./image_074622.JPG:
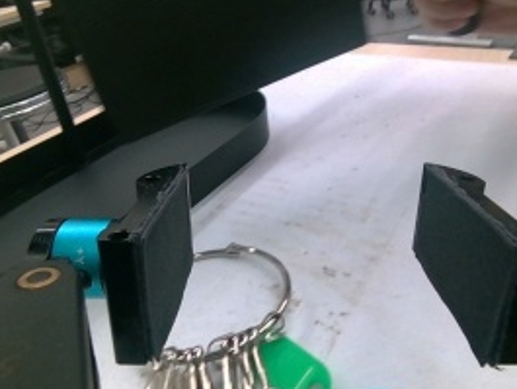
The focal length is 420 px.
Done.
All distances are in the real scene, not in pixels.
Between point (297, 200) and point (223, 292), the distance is 9 centimetres.
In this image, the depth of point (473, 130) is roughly 35 centimetres.
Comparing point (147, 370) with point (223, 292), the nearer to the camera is point (147, 370).
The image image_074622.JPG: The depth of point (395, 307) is 21 centimetres.
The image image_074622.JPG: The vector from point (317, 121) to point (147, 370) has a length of 27 centimetres.
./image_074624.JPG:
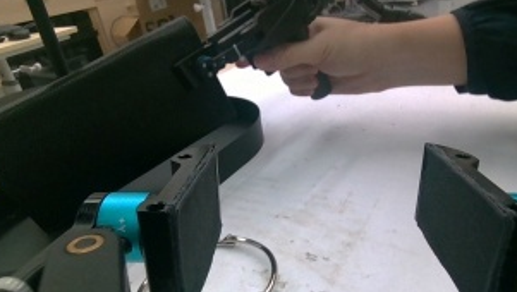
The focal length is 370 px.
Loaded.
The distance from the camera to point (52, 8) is 241 centimetres.
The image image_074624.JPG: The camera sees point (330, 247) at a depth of 24 centimetres.
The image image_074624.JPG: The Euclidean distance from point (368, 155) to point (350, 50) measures 10 centimetres.
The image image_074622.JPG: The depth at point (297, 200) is 30 centimetres.
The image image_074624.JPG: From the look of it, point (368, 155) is 34 centimetres from the camera.
